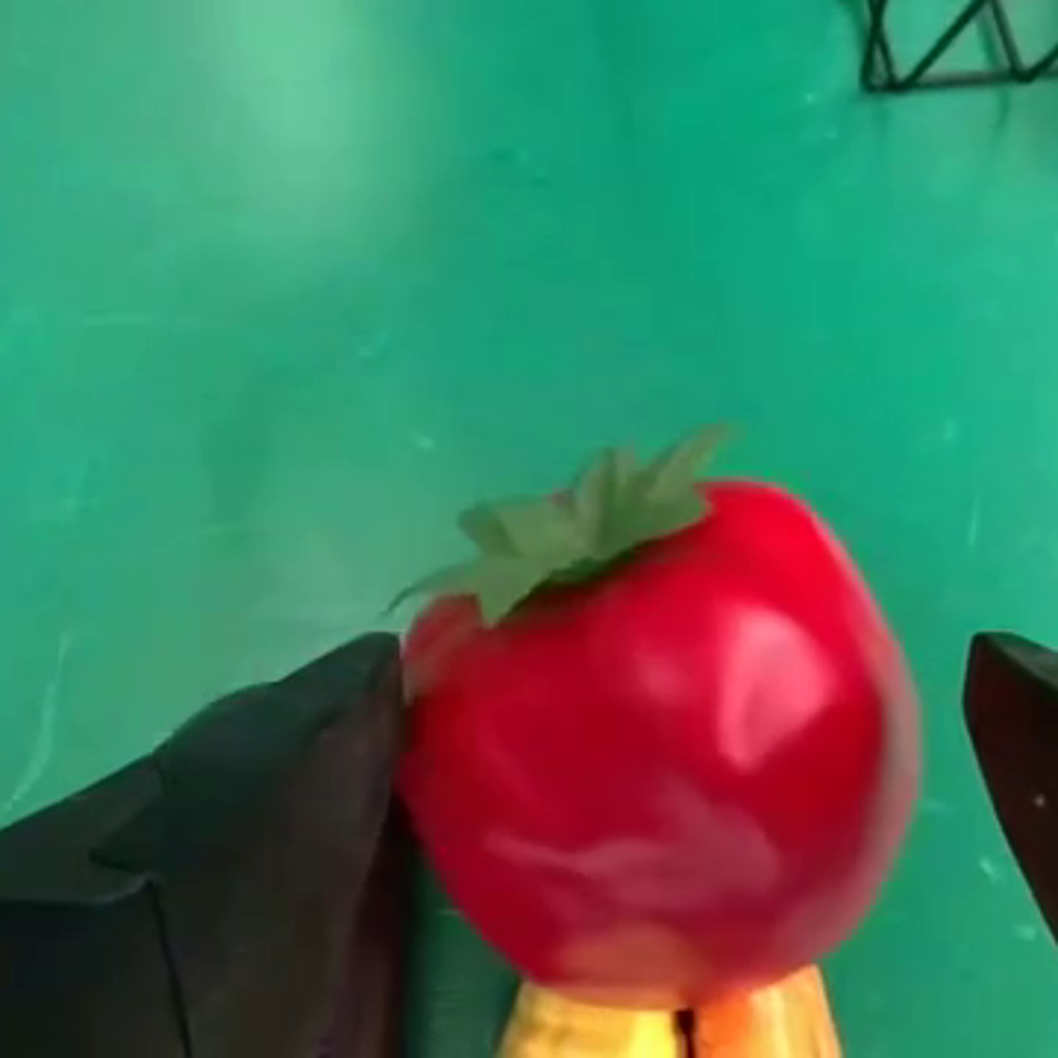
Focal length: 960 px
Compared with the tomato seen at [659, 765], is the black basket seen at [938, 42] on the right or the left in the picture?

right

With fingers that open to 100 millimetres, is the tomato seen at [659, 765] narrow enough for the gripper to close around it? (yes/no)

Yes.

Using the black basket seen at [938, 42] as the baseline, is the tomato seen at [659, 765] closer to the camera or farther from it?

closer

